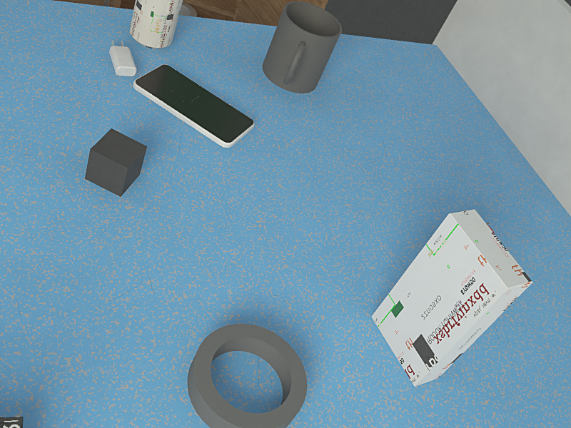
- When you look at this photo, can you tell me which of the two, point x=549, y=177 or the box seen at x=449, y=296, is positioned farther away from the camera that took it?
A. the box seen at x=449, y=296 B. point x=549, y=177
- B. point x=549, y=177
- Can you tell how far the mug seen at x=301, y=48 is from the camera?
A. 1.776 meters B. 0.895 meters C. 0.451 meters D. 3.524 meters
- B. 0.895 meters
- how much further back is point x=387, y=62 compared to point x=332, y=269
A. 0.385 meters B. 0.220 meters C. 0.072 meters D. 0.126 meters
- A. 0.385 meters
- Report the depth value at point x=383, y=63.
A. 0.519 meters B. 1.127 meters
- B. 1.127 meters
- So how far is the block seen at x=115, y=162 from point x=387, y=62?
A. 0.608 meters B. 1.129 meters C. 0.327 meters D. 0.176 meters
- A. 0.608 meters
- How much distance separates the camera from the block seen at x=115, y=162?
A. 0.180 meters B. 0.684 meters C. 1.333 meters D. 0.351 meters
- B. 0.684 meters
